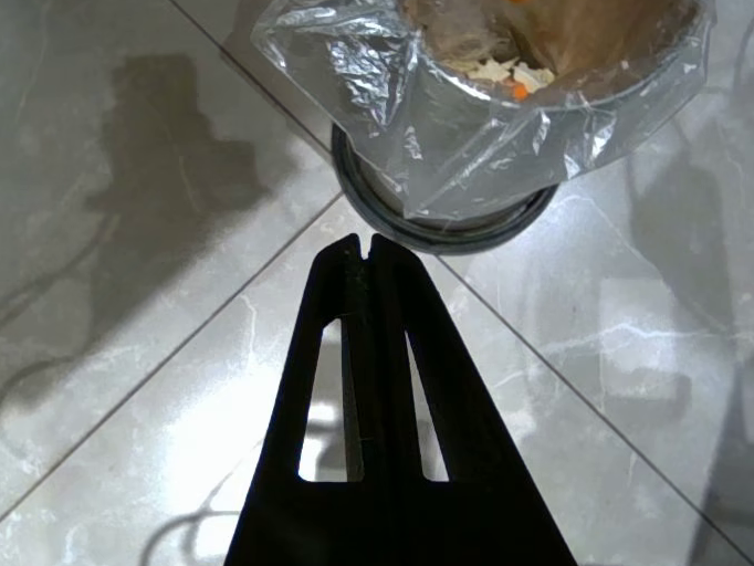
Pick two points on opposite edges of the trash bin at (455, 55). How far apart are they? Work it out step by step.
True size ≈ 25.2 cm
Endpoints: (263, 55), (707, 55)
Size in pixels = 707 - 263 = 444 px
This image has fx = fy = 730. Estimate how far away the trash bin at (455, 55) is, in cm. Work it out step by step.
Distance = focal length · true size / size in pixels = 730 · 25.2 / 444 = 41.4 cm
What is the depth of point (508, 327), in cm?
69.4
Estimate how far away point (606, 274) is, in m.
0.700
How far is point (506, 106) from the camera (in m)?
0.398
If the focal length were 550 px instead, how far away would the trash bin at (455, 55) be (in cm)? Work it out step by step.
Distance = focal length · true size / size in pixels = 550 · 25.2 / 444 = 31.2 cm
